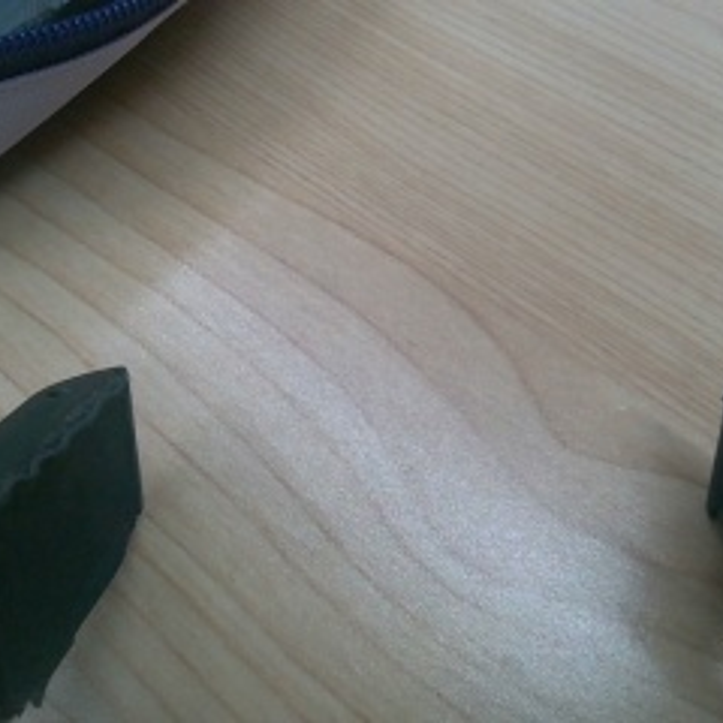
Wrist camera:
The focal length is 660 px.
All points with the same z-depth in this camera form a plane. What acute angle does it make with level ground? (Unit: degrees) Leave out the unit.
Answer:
28
